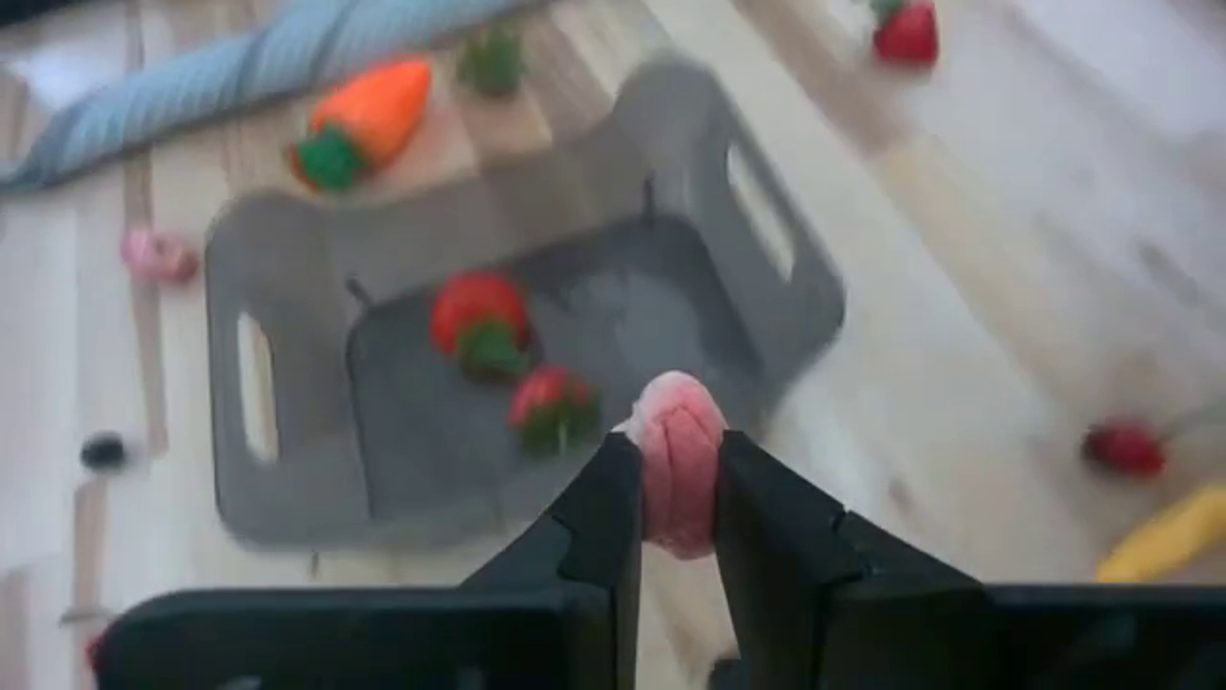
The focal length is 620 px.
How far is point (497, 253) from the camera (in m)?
0.303
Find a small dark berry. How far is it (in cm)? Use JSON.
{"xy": [104, 453], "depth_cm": 27.0}
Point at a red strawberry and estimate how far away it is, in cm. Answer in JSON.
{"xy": [905, 37], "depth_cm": 31.4}
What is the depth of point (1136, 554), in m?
0.216
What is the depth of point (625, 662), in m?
0.067
